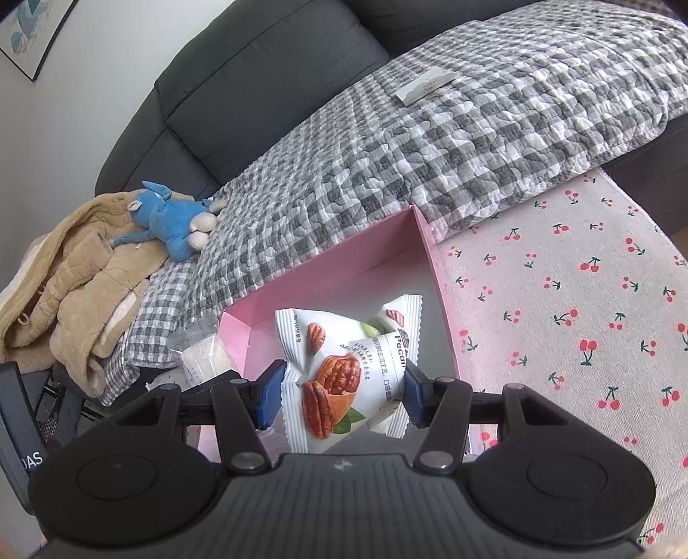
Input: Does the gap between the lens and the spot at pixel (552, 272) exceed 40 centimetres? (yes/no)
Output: no
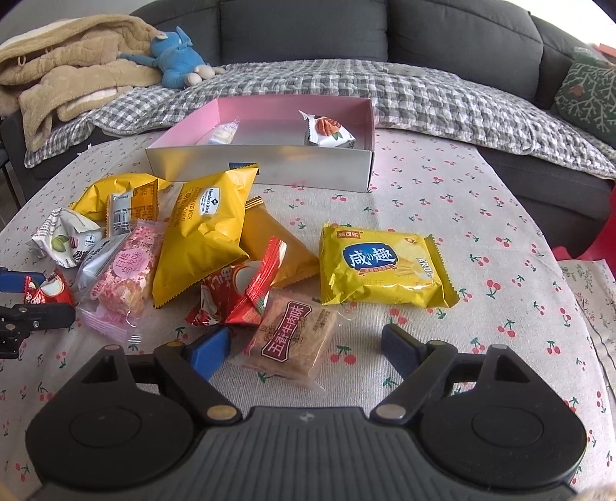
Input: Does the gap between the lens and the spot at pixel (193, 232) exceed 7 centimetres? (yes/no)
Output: yes
